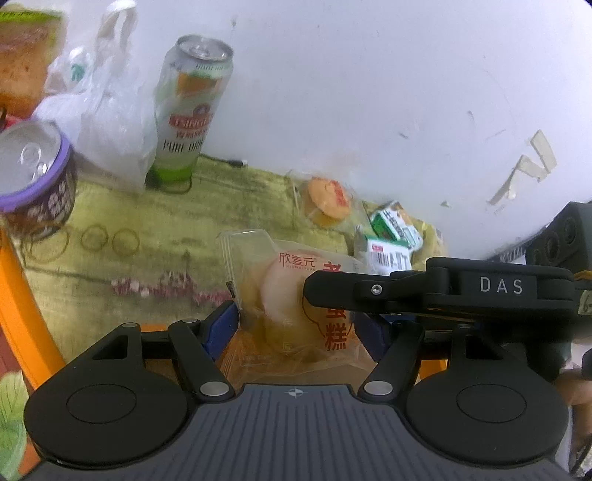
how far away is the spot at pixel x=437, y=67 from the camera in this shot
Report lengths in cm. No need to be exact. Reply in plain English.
23 cm or so.
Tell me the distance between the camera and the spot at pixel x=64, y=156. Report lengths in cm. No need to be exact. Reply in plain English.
Somewhere near 17 cm.
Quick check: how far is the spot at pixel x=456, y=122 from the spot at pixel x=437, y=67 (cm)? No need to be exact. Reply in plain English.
Around 9 cm.
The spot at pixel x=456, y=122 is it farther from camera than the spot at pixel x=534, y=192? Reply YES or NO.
NO.
